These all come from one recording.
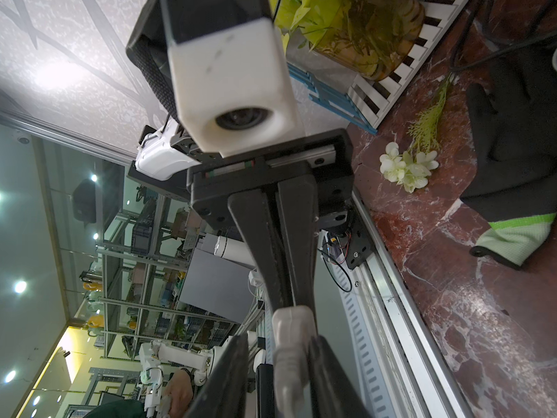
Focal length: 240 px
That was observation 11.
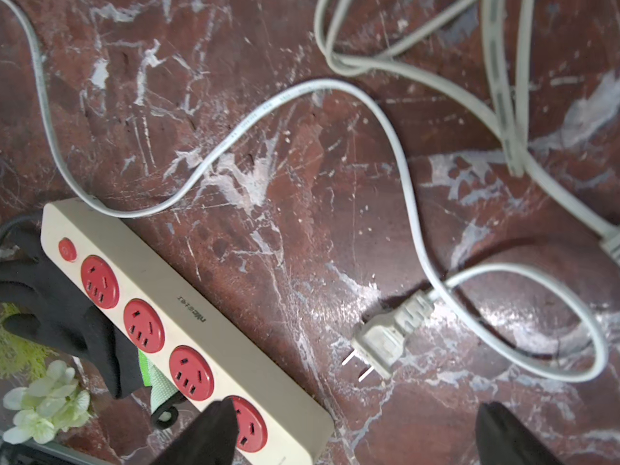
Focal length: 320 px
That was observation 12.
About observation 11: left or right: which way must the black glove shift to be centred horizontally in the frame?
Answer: Left
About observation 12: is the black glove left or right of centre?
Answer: Left
